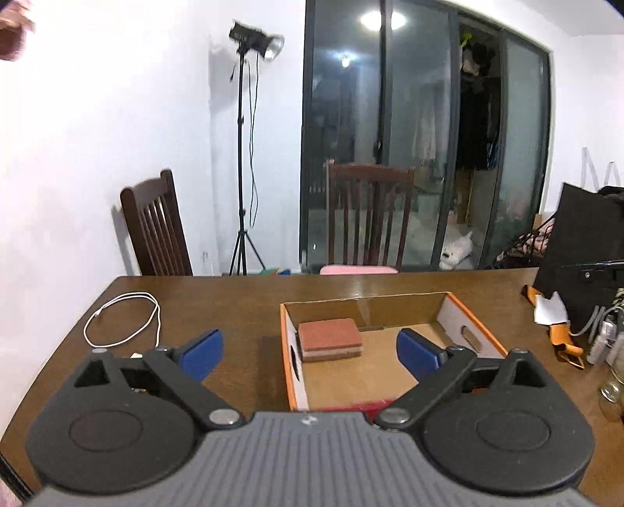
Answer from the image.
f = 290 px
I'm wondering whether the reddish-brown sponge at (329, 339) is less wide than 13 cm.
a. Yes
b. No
a.
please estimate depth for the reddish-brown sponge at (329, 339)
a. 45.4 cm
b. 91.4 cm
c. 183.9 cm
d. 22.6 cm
a.
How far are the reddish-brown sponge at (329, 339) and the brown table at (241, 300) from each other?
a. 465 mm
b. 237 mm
b.
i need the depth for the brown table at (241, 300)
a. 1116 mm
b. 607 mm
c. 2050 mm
b.
